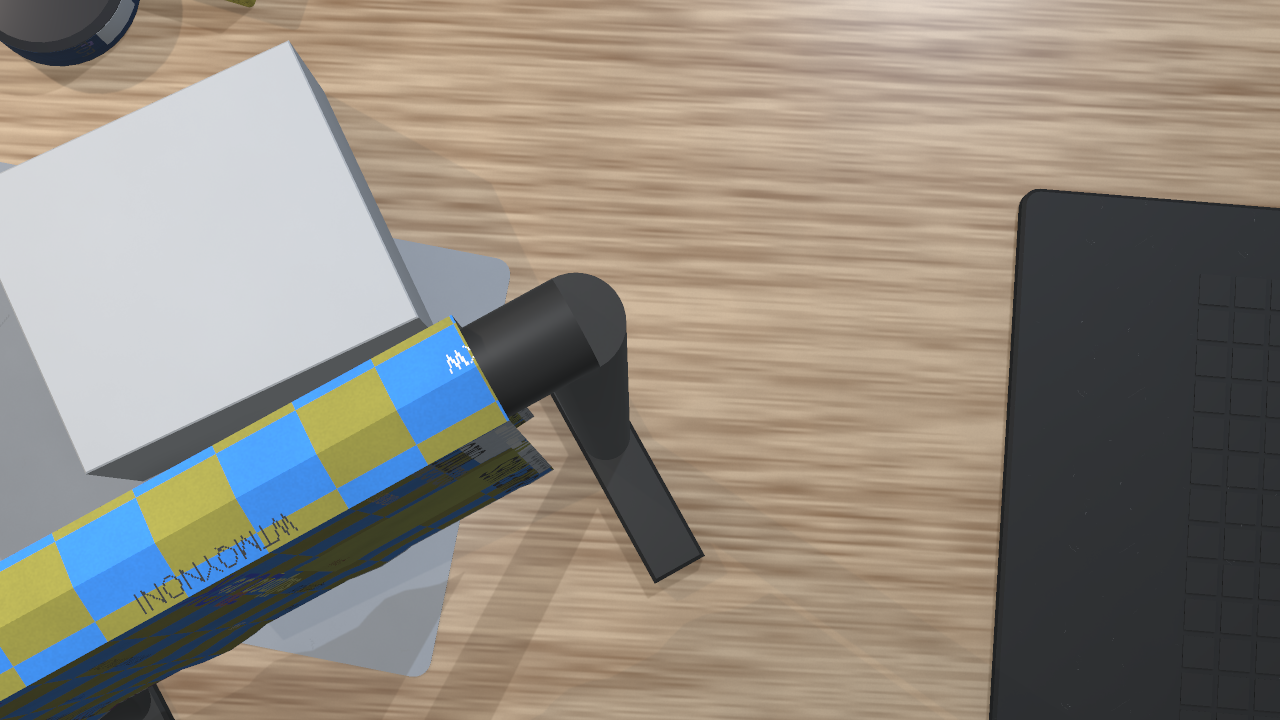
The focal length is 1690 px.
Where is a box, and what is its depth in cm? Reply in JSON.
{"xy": [200, 266], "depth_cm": 80.9}
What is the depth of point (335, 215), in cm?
81.2
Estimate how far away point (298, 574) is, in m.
0.487
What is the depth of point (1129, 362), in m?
0.890
